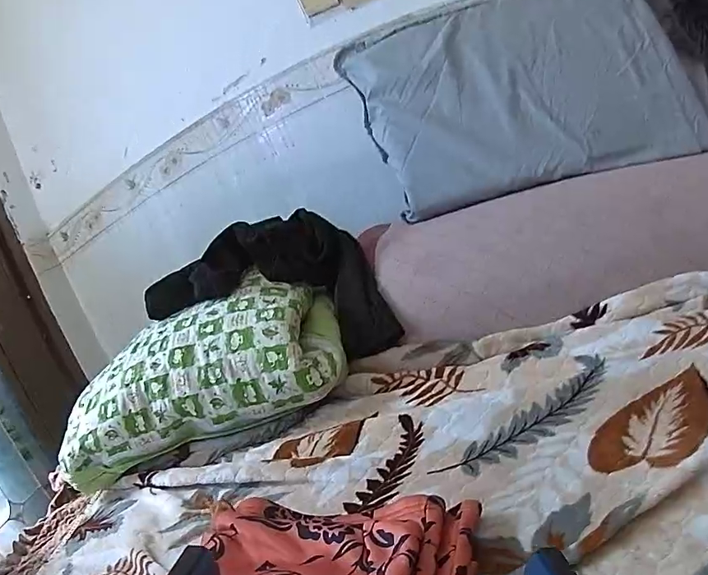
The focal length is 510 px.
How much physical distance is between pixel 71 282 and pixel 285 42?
0.90 m

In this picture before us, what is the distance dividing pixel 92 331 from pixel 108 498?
2.522 ft

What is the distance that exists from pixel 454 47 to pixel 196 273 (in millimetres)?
590

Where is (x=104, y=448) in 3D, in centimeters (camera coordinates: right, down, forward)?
(-39.3, 23.1, 69.2)

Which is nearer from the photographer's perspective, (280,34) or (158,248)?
(280,34)

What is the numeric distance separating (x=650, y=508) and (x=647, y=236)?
1.485 ft

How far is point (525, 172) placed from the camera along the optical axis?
2.586 feet

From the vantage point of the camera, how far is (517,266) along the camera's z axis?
702mm

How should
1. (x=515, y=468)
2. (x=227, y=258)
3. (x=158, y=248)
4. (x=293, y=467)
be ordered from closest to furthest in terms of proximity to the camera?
(x=515, y=468)
(x=293, y=467)
(x=227, y=258)
(x=158, y=248)

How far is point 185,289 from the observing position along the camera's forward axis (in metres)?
0.83

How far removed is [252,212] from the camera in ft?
3.65

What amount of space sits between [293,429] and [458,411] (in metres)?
0.26

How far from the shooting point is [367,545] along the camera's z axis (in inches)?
13.27

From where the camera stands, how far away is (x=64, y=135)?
1.20 meters

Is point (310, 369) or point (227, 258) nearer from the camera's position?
point (310, 369)

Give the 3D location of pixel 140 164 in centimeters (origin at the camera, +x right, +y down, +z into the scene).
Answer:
(-52.3, -33.1, 116.3)

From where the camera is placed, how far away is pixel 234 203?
1120 mm

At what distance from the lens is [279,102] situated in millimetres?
1029

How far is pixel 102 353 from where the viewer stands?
1.38 metres

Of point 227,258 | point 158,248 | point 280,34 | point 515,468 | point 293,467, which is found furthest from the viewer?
point 158,248

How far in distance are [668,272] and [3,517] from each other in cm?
142.7

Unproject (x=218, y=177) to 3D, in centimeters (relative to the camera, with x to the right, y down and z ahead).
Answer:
(-30.5, -26.4, 111.6)
